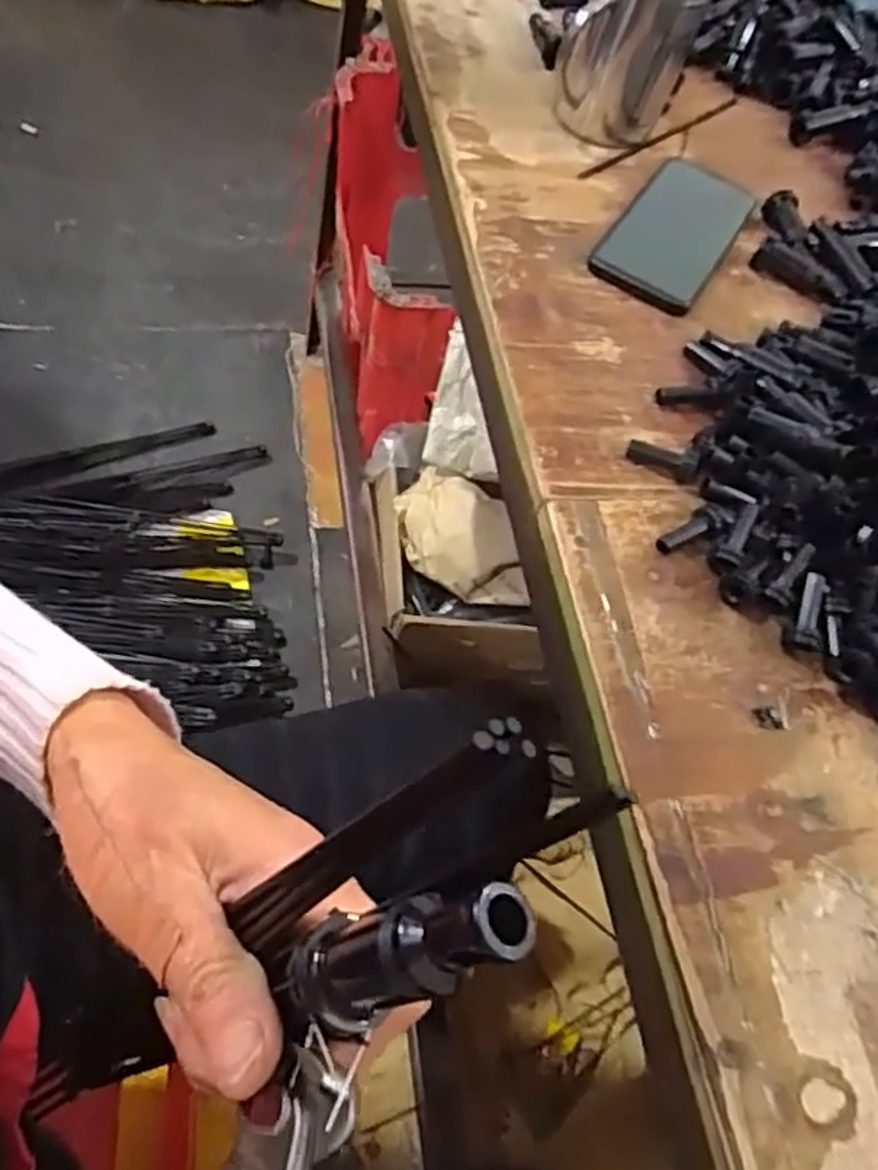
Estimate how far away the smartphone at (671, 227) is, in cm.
57.2
